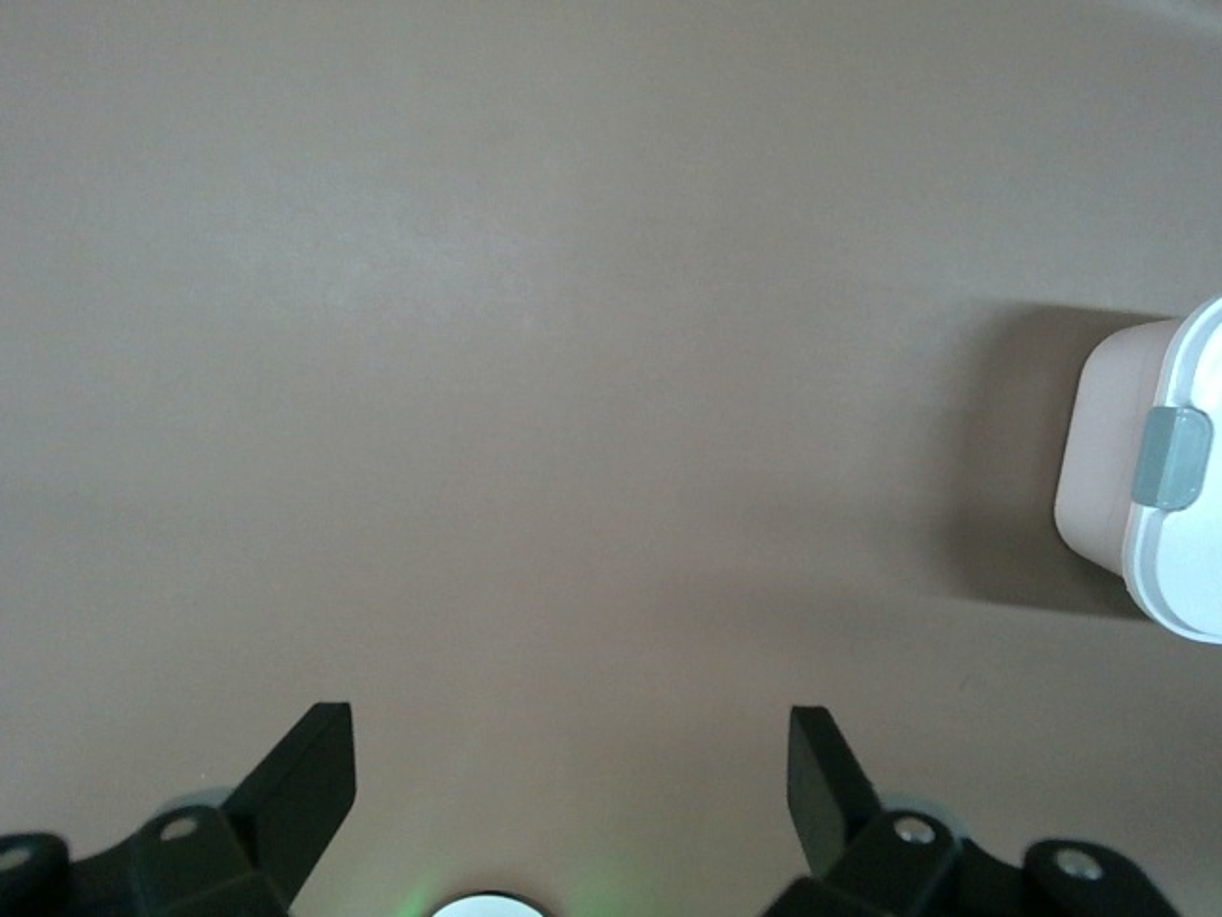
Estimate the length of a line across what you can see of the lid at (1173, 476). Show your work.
Real size ≈ 19.1 cm
Opposite edges: (1173, 339), (1173, 629)
Size in the image = 629 - 339 = 290 px
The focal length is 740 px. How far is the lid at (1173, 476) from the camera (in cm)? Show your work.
Distance = focal length · real size / size in the image = 740 · 19.1 / 290 = 48.7 cm
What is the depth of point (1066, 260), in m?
0.605
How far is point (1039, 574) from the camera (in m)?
0.641
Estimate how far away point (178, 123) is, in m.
0.591
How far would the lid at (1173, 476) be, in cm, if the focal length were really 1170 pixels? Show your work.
Distance = focal length · real size / size in the image = 1170 · 19.1 / 290 = 77.1 cm
